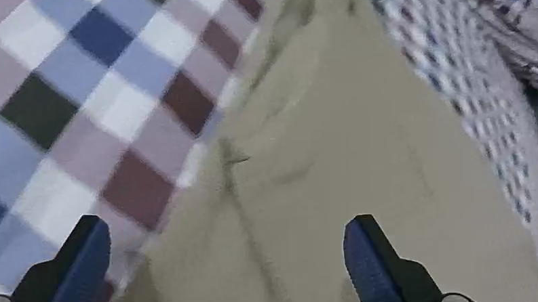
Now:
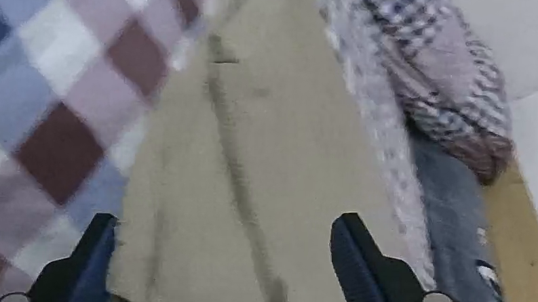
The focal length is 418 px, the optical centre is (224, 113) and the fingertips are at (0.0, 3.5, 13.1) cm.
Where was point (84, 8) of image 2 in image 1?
[72, 163]
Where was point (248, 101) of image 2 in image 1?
[268, 195]
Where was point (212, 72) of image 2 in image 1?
[228, 175]
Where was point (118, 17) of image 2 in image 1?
[110, 158]
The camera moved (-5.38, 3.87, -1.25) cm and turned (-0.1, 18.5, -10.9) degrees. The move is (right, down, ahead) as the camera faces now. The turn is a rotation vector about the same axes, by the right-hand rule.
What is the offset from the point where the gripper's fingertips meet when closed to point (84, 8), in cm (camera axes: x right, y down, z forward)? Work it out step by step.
Match in image 1: (72, 163)
Lens distortion: significant, but it mostly cancels in the depth
Corrected for the turn = (72, 163) rotated by (0.1, -18.5, 10.9) degrees = (-116, 122)
Disparity in x = -116 - 84 = -200 px
Pixels from centre = -116 - 224 = -340 px
Depth = (focal length · move right - pixels from centre · move ahead) / disparity = (418 · (-5.38) - (-340) · (-1.25)) / (-200) = (-2248.84 - 425) / (-200) = -2673.84 / (-200) = 13.4 cm
Right of the camera ≈ -4.8 cm
Down from the camera ≈ -3.6 cm
From the fingertips = (right, down, depth) - fingertips = (-4.8, -3.6, 13.4) - (0.0, 3.5, 13.1) = (-4.8, -7.1, 0.3) cm
Between the fingers? no
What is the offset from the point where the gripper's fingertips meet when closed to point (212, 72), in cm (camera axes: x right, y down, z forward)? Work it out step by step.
Match in image 1: (228, 175)
Lens distortion: small
Corrected for the turn = (228, 175) rotated by (0.1, -18.5, 10.9) degrees = (77, 164)
Disparity in x = 77 - 212 = -135 px
Pixels from centre = 77 - 224 = -147 px
Depth = (focal length · move right - pixels from centre · move ahead) / disparity = (418 · (-5.38) - (-147) · (-1.25)) / (-135) = (-2248.84 - 183.75) / (-135) = -2432.59 / (-135) = 18.0 cm
Right of the camera = (x - centre x) · depth / focal length = (212 - 224) · 18.0 / 418 = -0.5 cm
Down from the camera = (y - centre y) · depth / focal length = (72 - 113) · 18.0 / 418 = -1.8 cm
From the fingertips = (right, down, depth) - fingertips = (-0.5, -1.8, 18.0) - (0.0, 3.5, 13.1) = (-0.5, -5.3, 4.9) cm
Between the fingers? no
